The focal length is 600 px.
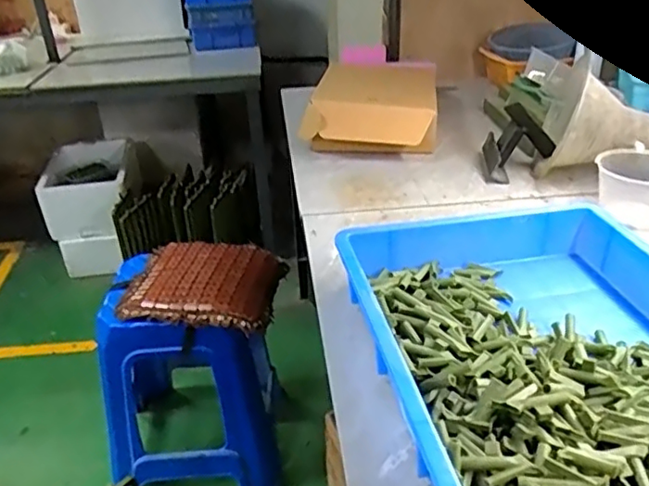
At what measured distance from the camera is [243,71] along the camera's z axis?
2.21 metres

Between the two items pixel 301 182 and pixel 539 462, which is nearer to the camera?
pixel 539 462

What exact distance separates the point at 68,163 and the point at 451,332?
6.484ft

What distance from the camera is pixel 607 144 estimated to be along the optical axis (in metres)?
1.03

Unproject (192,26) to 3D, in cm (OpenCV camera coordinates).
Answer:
(-44.5, -72.9, 202.1)

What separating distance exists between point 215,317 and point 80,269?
3.723 ft

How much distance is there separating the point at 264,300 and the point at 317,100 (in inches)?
16.25

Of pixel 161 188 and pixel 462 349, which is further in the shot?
pixel 161 188

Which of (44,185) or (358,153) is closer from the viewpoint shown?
(358,153)

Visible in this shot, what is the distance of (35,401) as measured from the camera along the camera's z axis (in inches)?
64.87

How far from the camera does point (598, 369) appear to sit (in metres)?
0.57

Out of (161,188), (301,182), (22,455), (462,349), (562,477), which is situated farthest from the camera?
(161,188)

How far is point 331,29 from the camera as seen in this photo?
2232mm

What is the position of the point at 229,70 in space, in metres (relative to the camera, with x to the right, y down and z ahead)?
(-0.348, -0.630, 2.202)

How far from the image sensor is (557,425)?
1.715 feet

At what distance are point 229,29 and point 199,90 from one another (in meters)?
0.26

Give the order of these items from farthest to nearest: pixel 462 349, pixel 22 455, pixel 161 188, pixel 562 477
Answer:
pixel 161 188, pixel 22 455, pixel 462 349, pixel 562 477

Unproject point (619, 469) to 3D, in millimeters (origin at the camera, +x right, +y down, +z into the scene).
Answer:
(241, 185, 489)

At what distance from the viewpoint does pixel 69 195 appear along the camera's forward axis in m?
2.04

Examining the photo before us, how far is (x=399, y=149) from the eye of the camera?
122.9cm

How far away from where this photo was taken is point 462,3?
165.3 centimetres

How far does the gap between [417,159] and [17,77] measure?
1.26m

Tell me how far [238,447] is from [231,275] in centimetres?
38.4
